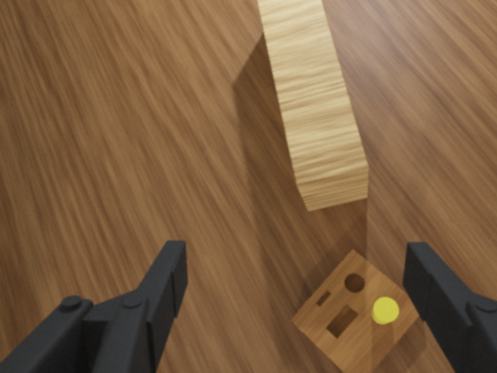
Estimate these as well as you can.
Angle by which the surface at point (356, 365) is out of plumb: 90°
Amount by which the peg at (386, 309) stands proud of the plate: 2.4 inches
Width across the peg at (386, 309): 0.6 inches
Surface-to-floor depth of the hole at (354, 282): 0.4 inches
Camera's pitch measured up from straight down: 23°
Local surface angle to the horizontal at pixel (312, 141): 0°
